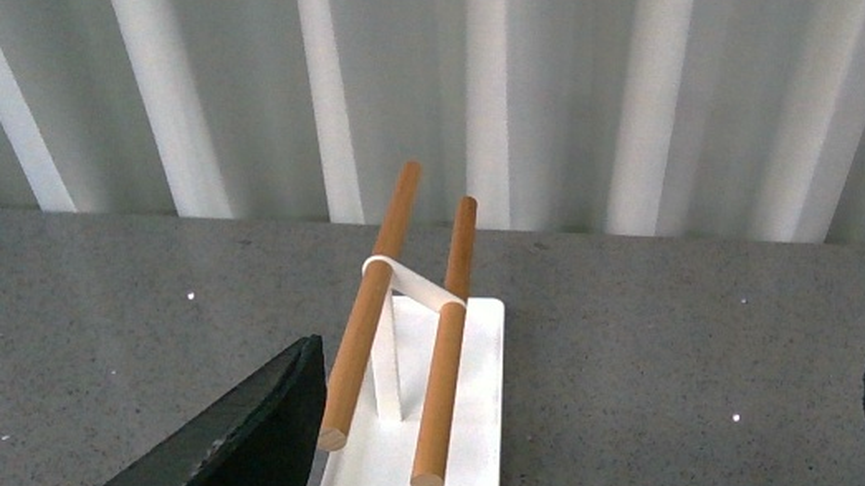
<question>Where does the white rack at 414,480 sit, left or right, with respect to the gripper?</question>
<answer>Left</answer>
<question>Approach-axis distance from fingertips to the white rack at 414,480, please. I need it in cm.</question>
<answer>12 cm</answer>
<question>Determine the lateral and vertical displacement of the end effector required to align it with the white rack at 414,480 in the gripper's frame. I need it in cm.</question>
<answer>6 cm left; 17 cm down</answer>
